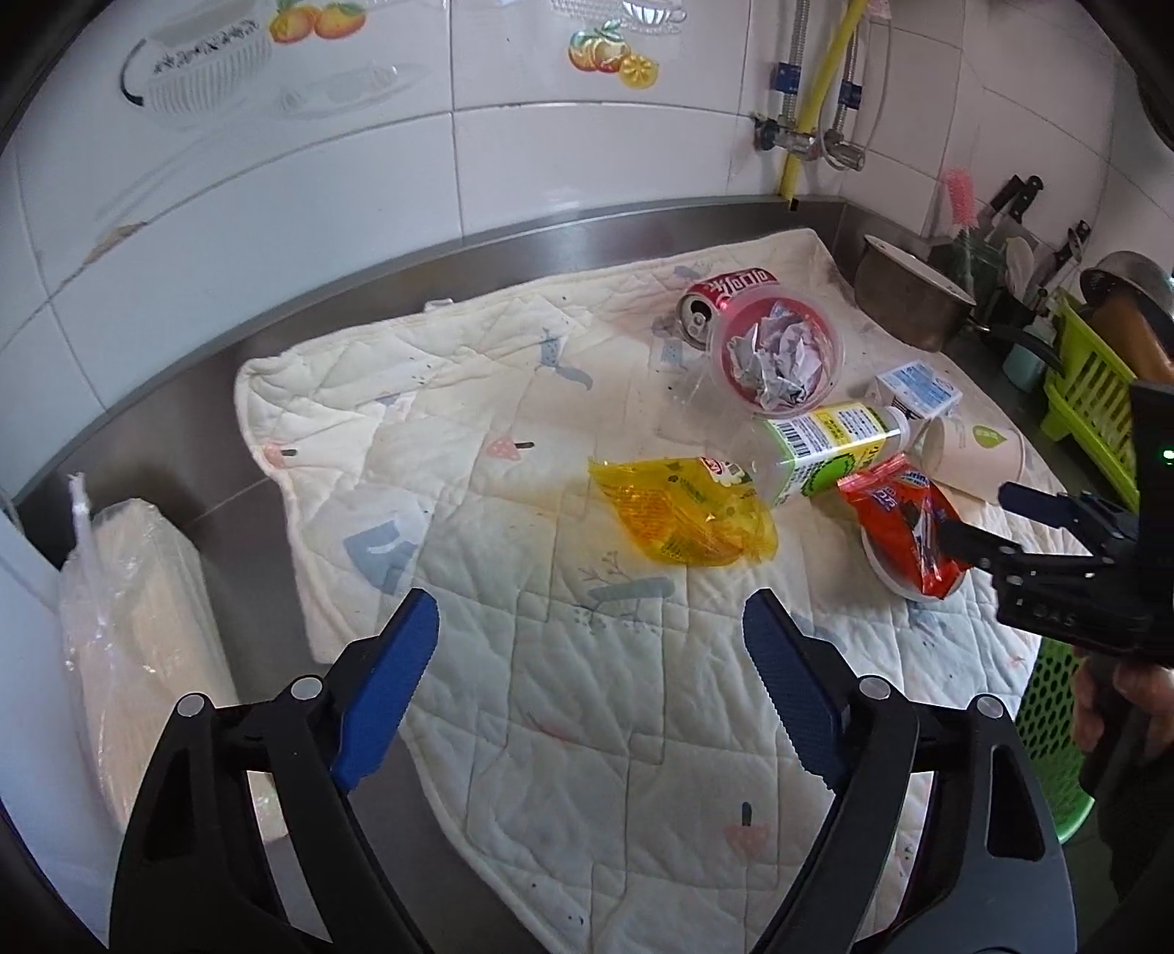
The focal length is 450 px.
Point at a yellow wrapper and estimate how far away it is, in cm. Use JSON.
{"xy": [683, 522], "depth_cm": 24.6}
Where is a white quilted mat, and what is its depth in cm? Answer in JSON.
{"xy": [514, 456], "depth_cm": 31.4}
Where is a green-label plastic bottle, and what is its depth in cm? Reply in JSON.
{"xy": [830, 448], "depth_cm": 25.8}
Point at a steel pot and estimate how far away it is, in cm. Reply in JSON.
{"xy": [910, 301], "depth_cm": 43.2}
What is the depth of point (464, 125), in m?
0.250
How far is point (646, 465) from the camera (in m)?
0.248
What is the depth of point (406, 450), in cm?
30.7
